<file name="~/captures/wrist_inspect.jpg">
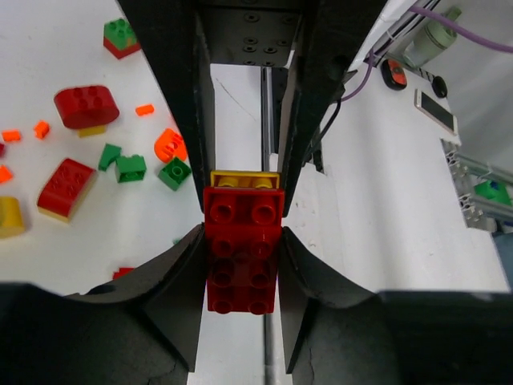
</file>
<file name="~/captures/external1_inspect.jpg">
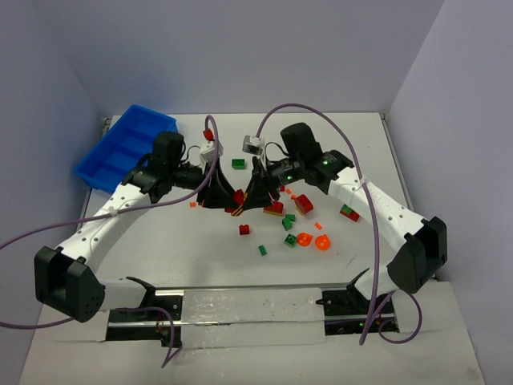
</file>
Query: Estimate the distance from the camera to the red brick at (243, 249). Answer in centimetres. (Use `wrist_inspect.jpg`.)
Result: 13.2 centimeters.
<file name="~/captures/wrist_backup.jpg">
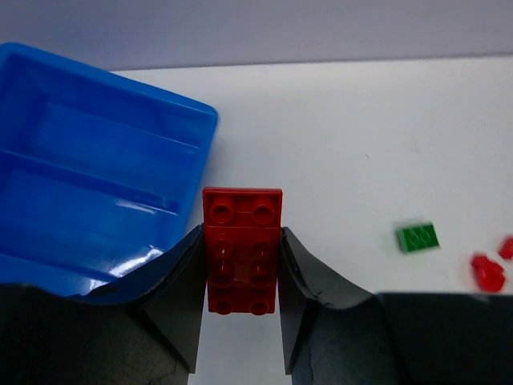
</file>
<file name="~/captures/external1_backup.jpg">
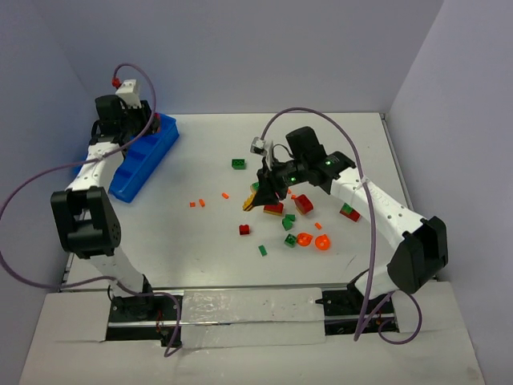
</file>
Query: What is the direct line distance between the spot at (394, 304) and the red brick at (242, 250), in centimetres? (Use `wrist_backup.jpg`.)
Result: 10.2 centimeters.
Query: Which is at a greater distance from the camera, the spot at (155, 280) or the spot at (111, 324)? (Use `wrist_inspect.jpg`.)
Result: The spot at (155, 280).
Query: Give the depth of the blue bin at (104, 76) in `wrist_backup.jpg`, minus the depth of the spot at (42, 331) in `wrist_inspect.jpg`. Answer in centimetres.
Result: 24.1 centimeters.
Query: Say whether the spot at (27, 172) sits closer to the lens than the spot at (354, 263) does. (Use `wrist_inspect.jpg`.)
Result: Yes.
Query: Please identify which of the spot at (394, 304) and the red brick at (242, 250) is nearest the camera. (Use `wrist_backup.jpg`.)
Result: The spot at (394, 304).
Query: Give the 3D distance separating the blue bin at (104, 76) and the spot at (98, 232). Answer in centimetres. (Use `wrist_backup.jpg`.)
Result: 15.0 centimeters.
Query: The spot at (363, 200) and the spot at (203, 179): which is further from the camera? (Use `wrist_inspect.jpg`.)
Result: The spot at (363, 200).
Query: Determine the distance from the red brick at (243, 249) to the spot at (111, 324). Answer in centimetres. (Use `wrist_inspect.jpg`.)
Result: 8.3 centimeters.
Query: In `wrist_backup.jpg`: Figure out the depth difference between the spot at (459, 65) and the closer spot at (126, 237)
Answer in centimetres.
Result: 16.9 centimeters.
